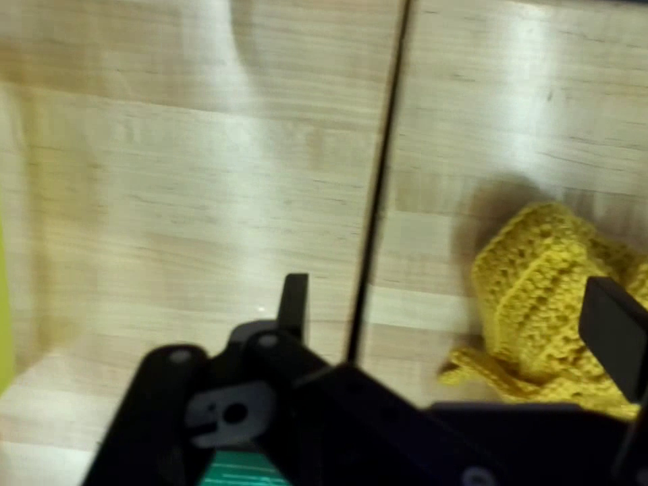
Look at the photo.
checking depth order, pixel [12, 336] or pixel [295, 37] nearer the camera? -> pixel [295, 37]
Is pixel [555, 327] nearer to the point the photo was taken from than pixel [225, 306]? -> yes
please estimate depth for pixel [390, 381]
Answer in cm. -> 34.1cm
